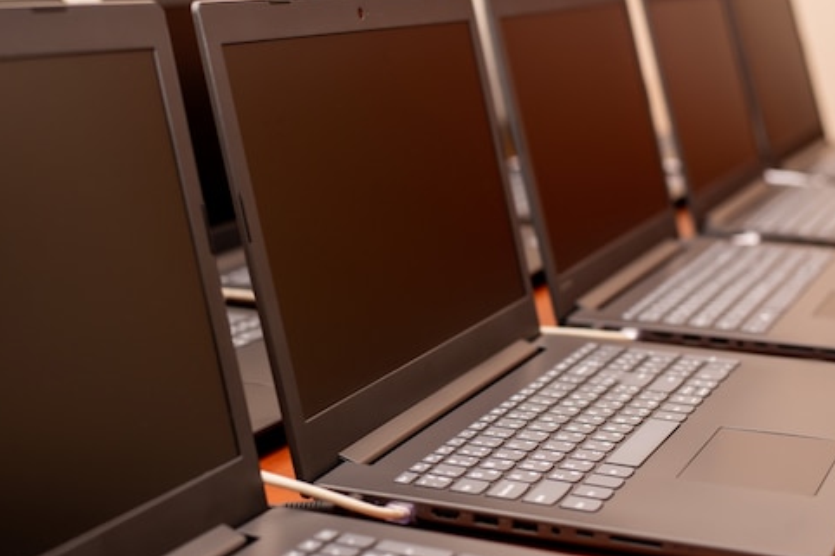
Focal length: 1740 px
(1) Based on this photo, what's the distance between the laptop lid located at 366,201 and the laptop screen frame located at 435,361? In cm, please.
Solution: 10.7 cm.
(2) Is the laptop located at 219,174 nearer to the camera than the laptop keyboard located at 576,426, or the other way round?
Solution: The laptop keyboard.
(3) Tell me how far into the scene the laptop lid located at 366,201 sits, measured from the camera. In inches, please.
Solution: 38.7 in.
